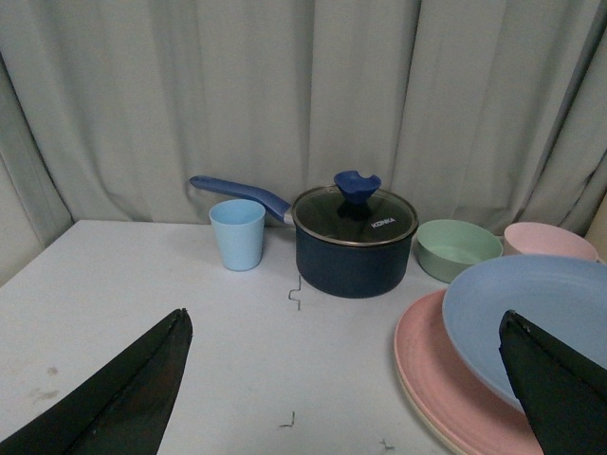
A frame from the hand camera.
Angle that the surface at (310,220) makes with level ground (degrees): 3°
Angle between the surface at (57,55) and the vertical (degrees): 6°
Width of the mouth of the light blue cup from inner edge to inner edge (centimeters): 6.9 cm
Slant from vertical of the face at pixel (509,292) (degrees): 60°
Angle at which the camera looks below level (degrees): 30°
